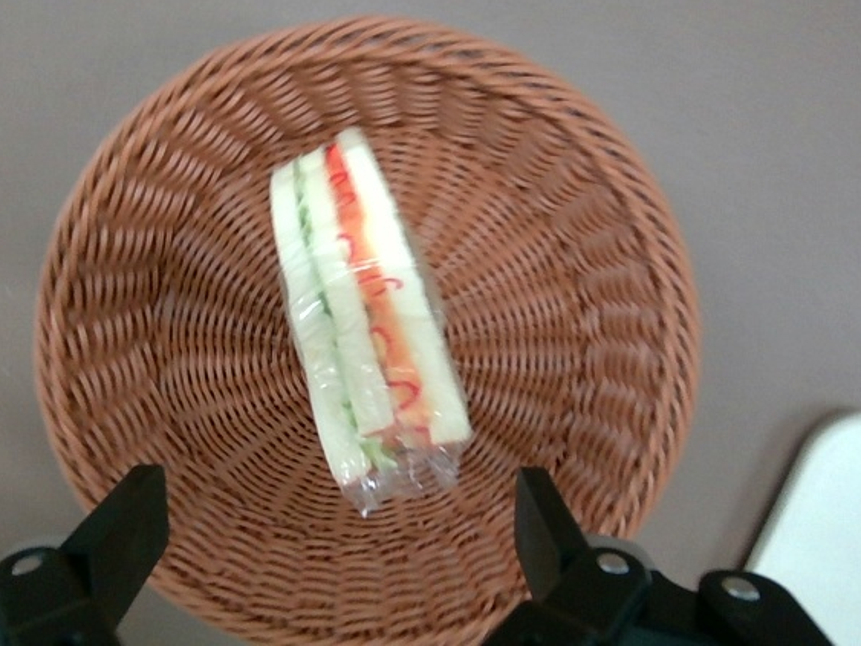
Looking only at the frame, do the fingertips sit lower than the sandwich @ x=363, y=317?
yes
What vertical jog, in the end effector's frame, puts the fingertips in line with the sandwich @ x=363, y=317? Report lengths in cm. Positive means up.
3.3
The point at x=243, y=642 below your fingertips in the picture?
yes
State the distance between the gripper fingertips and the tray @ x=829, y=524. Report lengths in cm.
32.1
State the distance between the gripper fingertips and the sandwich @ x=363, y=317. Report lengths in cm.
6.3
